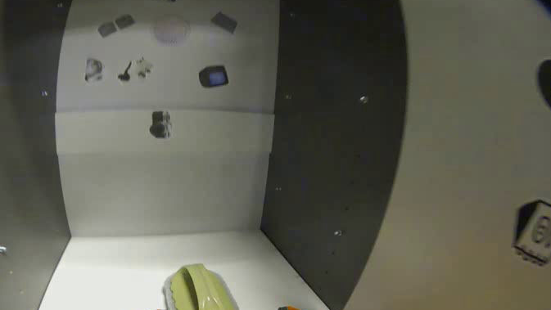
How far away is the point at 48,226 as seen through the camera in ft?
0.814

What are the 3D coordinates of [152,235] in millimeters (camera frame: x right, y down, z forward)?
(-212, 158, 400)

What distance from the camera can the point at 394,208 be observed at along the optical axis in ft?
0.669

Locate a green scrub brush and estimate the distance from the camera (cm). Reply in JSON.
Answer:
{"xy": [204, 306], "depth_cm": 20.6}

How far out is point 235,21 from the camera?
0.406 meters

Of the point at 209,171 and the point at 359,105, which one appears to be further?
the point at 209,171

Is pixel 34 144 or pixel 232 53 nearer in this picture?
pixel 34 144

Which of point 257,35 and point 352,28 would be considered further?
point 257,35

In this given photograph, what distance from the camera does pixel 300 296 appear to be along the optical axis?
0.974ft

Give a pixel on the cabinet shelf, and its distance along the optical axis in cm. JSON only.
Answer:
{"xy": [92, 298], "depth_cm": 21.0}

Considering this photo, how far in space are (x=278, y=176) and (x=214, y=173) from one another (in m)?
0.108

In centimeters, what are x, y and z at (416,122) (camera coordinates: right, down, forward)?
(11.6, -3.3, 19.1)

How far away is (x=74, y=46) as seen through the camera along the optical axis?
295mm

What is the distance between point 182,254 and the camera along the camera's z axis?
0.358 metres

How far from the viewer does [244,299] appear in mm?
277

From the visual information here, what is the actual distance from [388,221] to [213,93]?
0.335 meters

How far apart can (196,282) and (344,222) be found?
178 millimetres

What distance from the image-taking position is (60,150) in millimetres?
306

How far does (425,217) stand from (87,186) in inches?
17.60
